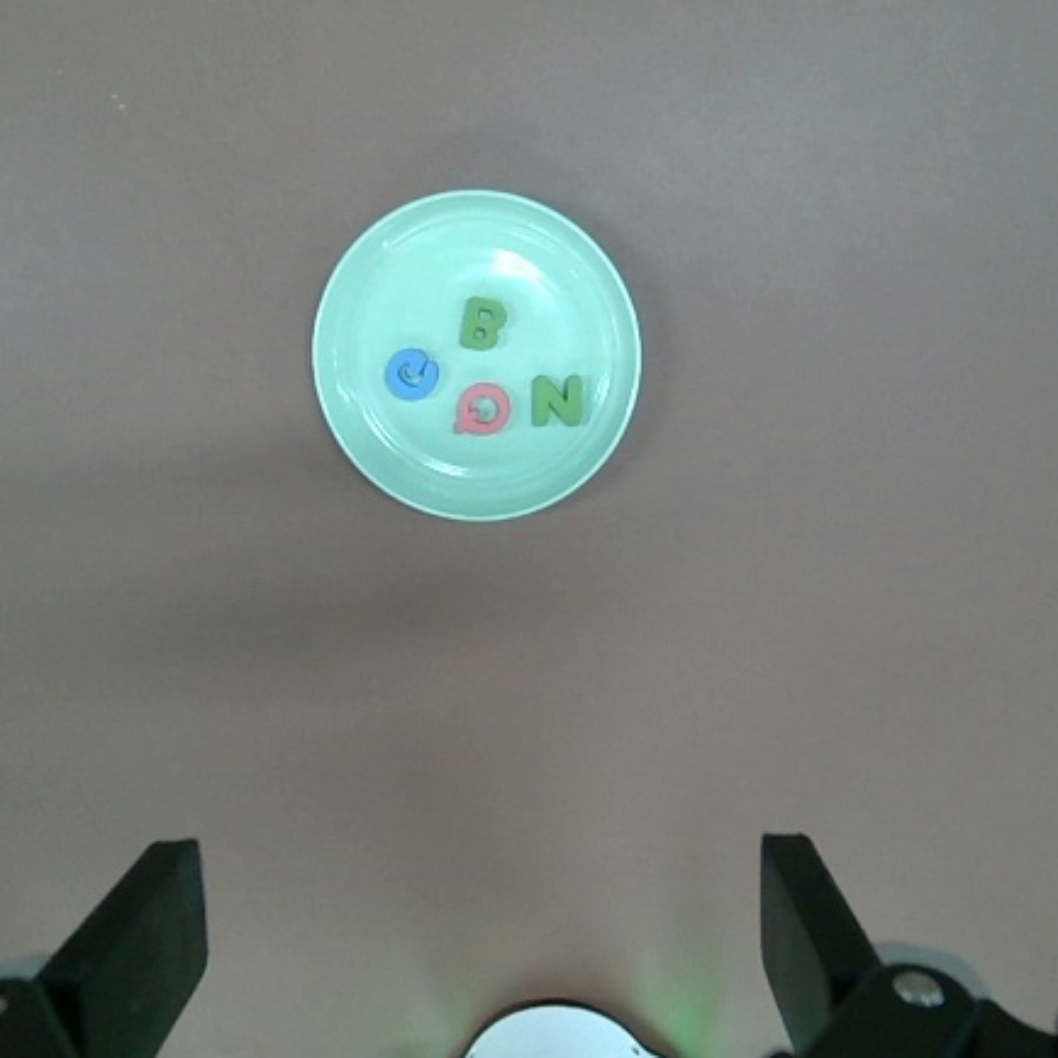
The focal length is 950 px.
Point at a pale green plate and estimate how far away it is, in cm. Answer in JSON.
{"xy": [369, 444], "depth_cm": 59.1}
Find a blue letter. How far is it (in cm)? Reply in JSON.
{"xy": [410, 371], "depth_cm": 58.9}
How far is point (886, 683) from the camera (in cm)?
63.8
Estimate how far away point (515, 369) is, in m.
0.59
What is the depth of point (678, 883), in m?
0.68
